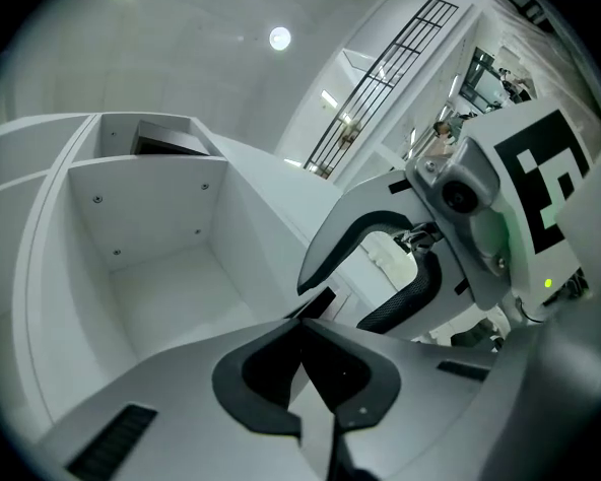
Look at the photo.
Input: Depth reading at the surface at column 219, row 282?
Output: Looks like 36.4 cm.
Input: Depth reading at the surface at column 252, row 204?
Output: Around 26.4 cm.
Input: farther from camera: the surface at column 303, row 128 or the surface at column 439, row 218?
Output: I think the surface at column 303, row 128.
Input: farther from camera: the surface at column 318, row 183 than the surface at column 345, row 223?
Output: Yes
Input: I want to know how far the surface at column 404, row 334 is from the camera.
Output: About 8.1 cm.
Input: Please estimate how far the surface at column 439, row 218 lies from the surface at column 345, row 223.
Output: Roughly 6.0 cm.
